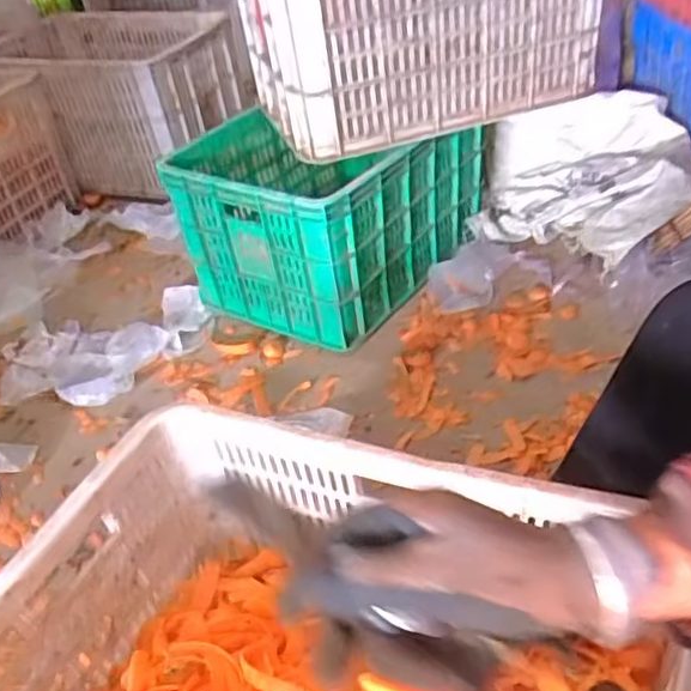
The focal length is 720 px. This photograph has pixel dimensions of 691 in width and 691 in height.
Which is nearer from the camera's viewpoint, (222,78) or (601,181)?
(601,181)

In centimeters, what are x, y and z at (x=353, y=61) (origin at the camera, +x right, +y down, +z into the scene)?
(2.1, -37.9, 110.2)

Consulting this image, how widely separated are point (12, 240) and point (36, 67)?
35.0cm

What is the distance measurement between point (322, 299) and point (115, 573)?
0.576m

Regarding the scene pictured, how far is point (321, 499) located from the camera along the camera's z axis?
2.251 feet

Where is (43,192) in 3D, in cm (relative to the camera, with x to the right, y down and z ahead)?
(-62.6, -29.7, 167.8)

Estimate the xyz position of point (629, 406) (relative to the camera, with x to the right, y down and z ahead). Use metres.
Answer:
(0.216, 0.050, 0.527)

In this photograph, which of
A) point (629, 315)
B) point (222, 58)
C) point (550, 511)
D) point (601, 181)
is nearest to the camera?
point (550, 511)

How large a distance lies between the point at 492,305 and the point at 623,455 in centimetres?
69.6

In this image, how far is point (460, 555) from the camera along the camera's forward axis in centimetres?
29.3

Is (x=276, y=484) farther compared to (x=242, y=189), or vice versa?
(x=242, y=189)

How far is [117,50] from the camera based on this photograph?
1982mm

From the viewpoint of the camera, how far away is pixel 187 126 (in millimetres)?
1709

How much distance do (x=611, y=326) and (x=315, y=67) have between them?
56.6 cm

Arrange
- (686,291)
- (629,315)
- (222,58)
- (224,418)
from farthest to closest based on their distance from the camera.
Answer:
(222,58)
(629,315)
(224,418)
(686,291)

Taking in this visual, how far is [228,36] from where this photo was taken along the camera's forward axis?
1743 mm

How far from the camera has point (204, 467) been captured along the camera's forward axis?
2.401 feet

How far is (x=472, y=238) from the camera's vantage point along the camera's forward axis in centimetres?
137.7

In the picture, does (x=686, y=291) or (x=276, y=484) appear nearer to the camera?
(x=686, y=291)

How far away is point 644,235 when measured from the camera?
118.9 cm

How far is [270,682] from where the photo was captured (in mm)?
536

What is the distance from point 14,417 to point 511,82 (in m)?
0.924

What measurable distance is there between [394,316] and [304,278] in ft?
0.600
